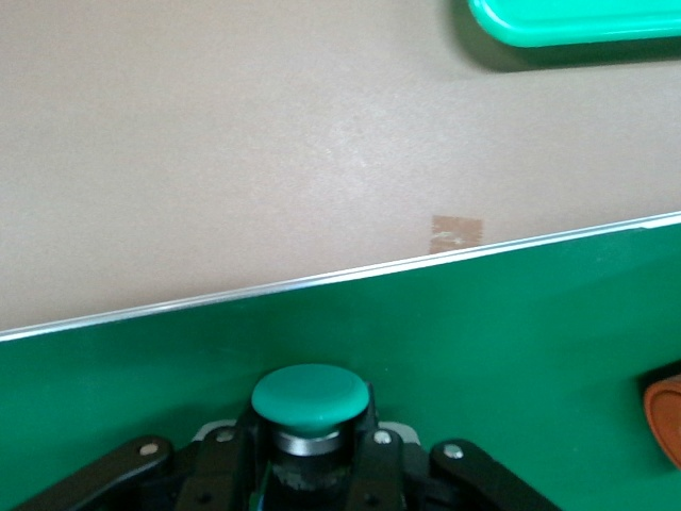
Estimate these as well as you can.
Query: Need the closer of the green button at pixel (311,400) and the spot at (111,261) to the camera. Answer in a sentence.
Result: The green button at pixel (311,400) is nearer.
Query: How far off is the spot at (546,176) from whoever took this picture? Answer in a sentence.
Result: I'd say 23.1cm.
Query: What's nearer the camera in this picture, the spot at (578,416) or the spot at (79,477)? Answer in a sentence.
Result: That would be the spot at (79,477).
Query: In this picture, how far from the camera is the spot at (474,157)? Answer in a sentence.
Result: I'd estimate 22.7cm.
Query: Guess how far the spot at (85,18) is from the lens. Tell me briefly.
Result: Close to 20.5cm.
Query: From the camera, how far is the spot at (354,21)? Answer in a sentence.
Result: The camera is 21.7cm from the spot at (354,21).
